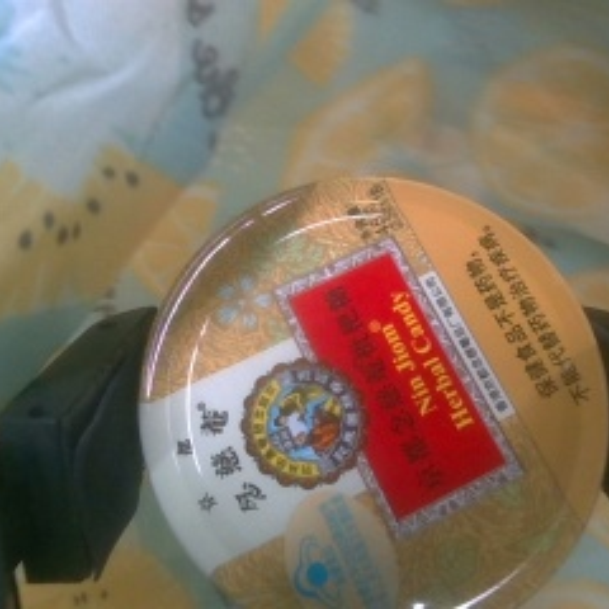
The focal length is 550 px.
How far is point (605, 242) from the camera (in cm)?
17.2
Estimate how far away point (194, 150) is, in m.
0.189
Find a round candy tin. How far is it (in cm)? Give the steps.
Position in the image: (376, 422)
Edges: (143, 392), (605, 392)
Size in the image = 605 - 143 = 462 px
True size ≈ 6.0 cm
Distance from the camera = focal length · true size / size in the image = 550 · 6.0 / 462 = 7.1 cm
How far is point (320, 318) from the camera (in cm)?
7.3
